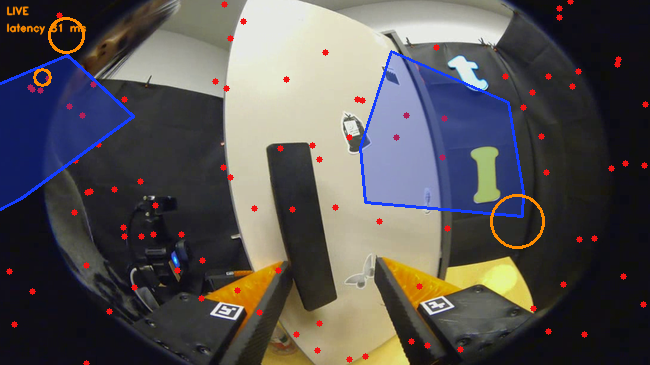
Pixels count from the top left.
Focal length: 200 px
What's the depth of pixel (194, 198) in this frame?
roughly 0.981 metres
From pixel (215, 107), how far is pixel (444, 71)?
roughly 1.516 metres
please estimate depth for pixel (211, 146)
roughly 1.105 metres
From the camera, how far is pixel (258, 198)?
roughly 0.125 metres
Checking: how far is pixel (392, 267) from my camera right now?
roughly 0.122 metres
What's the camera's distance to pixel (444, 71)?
roughly 0.690 metres
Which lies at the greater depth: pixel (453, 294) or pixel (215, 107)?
pixel (215, 107)
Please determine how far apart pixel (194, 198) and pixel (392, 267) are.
roughly 1.209 metres
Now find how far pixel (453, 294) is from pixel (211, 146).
roughly 1.371 metres
